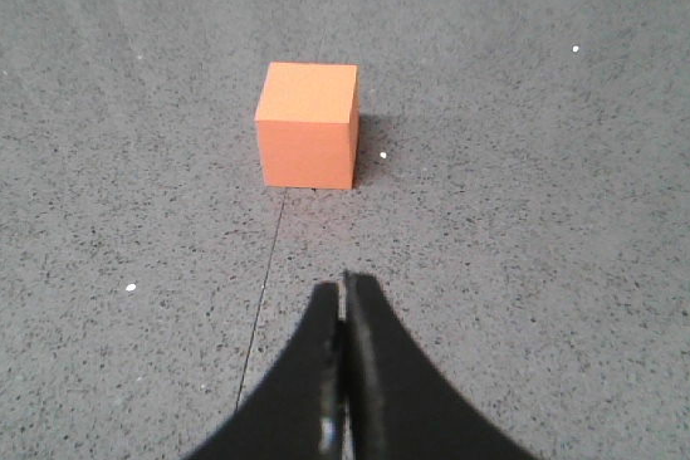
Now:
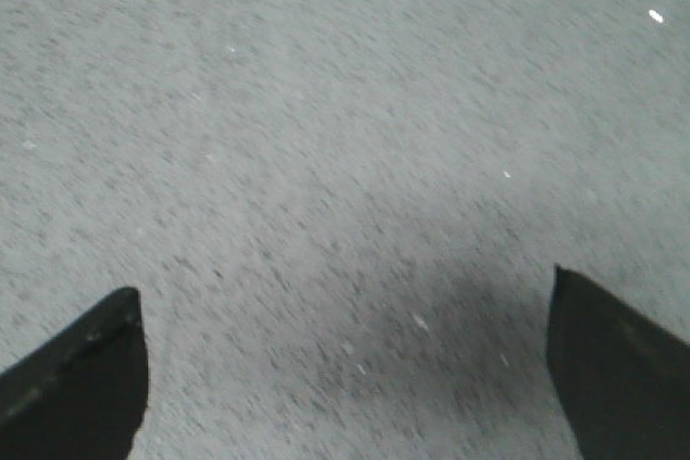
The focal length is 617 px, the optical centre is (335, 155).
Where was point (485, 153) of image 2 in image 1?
[512, 122]
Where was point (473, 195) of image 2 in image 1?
[504, 145]
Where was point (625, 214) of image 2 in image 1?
[626, 157]
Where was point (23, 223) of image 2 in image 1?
[174, 158]
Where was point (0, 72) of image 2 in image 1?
[164, 80]
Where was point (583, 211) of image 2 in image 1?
[592, 155]
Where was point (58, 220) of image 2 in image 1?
[198, 156]
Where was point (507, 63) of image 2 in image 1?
[525, 74]
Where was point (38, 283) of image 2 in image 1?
[182, 190]
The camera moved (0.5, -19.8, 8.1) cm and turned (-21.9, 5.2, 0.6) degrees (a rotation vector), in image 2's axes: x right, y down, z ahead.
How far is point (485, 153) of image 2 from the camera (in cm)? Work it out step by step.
Match in image 1: (512, 122)
Lens distortion: small
Without the rotation = (512, 122) rotated by (21.9, -5.2, -0.6) degrees = (465, -130)
Shift in y = -130 - 153 = -283 px
Pixels from centre = -130 - 155 = -285 px
Depth = (focal length · move down - pixels from centre · move ahead) / shift = (617 · (-19.8) - (-285) · 8.1) / (-283) = (-12216.6 - (-2308.5)) / (-283) = -9908.1 / (-283) = 35.0 cm
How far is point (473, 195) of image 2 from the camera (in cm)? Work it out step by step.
Match in image 1: (504, 145)
Lens distortion: small
Without the rotation = (504, 145) rotated by (21.9, -5.2, -0.6) degrees = (455, -104)
Shift in y = -104 - 195 = -299 px
Pixels from centre = -104 - 155 = -259 px
Depth = (focal length · move down - pixels from centre · move ahead) / shift = (617 · (-19.8) - (-259) · 8.1) / (-299) = (-12216.6 - (-2097.9)) / (-299) = -10118.7 / (-299) = 33.8 cm
